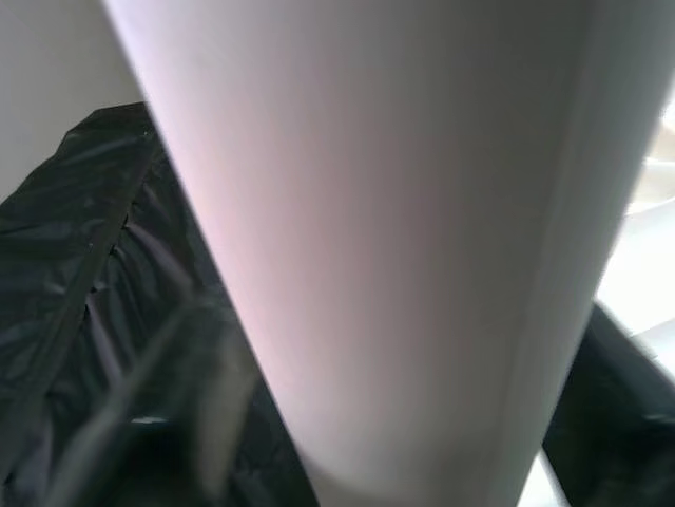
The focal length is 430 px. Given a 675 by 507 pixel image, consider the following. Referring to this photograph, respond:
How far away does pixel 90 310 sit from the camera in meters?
0.258

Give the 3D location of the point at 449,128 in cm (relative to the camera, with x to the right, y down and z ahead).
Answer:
(1.1, -1.3, 4.5)

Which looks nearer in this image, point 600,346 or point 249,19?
point 249,19

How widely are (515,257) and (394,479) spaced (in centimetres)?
3.6

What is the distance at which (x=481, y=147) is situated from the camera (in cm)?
4.6

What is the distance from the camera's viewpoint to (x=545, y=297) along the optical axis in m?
0.057

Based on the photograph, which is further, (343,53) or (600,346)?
(600,346)

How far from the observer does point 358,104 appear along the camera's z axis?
4.5cm

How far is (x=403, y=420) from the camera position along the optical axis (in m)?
0.057

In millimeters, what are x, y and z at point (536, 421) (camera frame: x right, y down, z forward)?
(29, 25, 64)

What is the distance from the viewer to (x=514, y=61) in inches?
1.66

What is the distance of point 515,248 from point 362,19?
0.103 feet

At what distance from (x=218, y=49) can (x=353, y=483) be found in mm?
62

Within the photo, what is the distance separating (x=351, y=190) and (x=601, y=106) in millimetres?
29

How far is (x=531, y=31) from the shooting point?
4.1cm

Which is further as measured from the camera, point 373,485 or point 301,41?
point 373,485

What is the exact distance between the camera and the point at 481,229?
0.051 meters

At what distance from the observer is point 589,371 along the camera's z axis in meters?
0.063

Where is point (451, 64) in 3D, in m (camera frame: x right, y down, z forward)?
(0.011, -0.018, 0.042)

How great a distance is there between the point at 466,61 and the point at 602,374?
1.90 inches

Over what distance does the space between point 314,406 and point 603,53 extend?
2.14 inches
